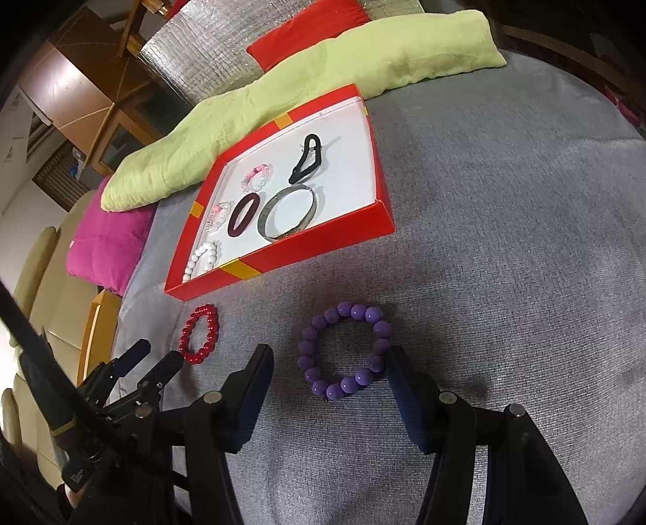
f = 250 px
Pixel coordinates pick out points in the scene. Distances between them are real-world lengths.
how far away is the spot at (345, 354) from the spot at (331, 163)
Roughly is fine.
18cm

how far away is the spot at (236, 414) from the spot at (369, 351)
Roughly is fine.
8cm

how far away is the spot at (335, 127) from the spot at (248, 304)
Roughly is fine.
23cm

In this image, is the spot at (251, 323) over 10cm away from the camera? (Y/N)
Y

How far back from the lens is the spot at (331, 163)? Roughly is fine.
23cm

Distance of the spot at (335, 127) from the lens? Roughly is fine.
26cm

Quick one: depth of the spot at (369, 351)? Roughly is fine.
13cm

